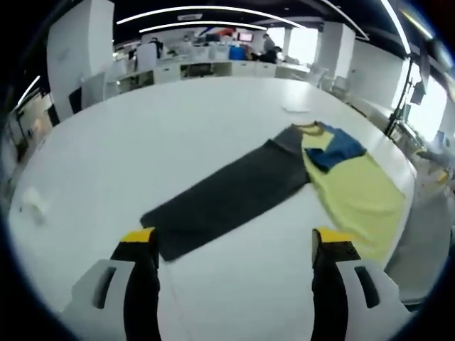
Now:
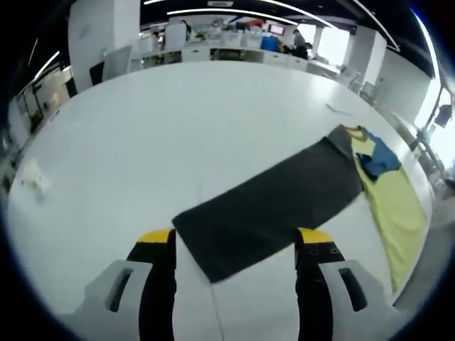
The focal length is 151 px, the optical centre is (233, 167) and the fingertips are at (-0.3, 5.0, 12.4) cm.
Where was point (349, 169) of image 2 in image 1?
[294, 164]
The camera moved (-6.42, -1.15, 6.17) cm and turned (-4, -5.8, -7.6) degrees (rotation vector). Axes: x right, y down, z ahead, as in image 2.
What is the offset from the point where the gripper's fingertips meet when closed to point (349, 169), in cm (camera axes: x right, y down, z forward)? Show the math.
Same point in image 1: (294, 164)
Lens distortion: too large to triangulate
Estimated depth: about 23.6 cm
Right of the camera: about 23.1 cm
Down from the camera: about 0.4 cm
Offset = (right, down, depth) - fingertips = (23.1, 0.4, 23.6) - (-0.3, 5.0, 12.4) = (23.4, -4.6, 11.2) cm
Between the fingers? no
